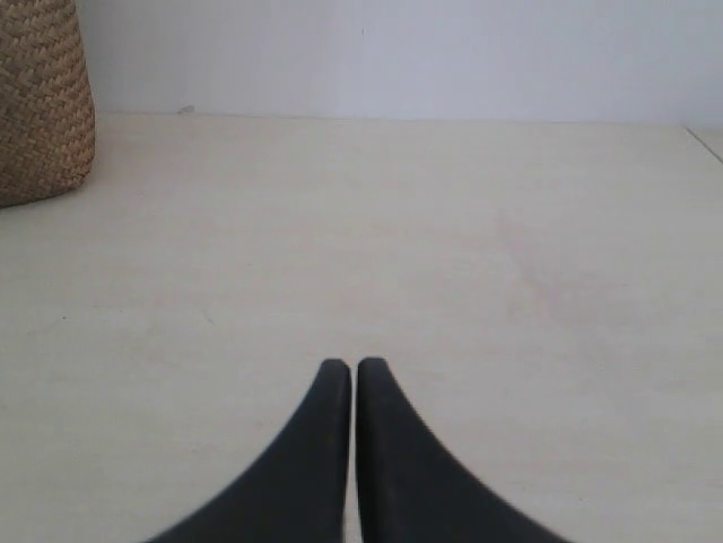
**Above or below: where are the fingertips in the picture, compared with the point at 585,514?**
Above

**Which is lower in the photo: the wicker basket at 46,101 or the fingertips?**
The fingertips

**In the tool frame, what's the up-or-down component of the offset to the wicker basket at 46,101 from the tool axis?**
Up 26 millimeters

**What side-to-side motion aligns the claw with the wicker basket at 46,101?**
Left 239 millimeters

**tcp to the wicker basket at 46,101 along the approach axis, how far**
353 millimeters

